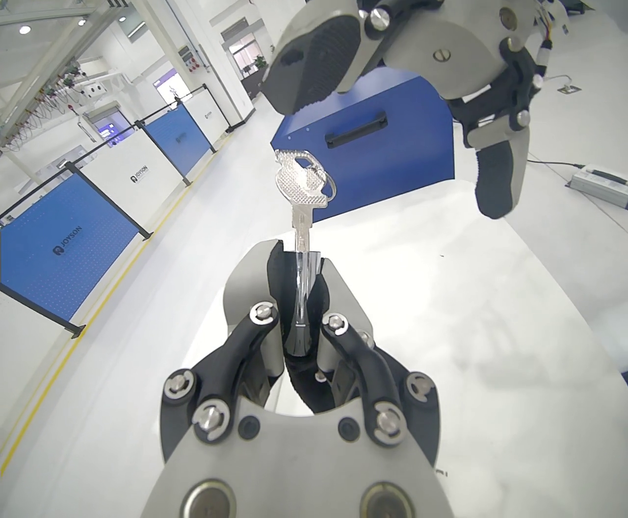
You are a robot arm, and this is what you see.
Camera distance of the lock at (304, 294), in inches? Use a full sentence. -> The z-distance from the camera to the lock at (304, 294) is 4.3 inches.
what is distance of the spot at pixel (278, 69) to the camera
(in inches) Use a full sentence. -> The camera is separated from the spot at pixel (278, 69) by 4.0 inches.
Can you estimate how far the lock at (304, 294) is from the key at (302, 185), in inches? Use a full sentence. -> The lock at (304, 294) lies at a distance from the key at (302, 185) of about 2.2 inches.
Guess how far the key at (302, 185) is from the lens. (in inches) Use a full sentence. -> From the viewpoint of this photo, the key at (302, 185) is 4.8 inches away.
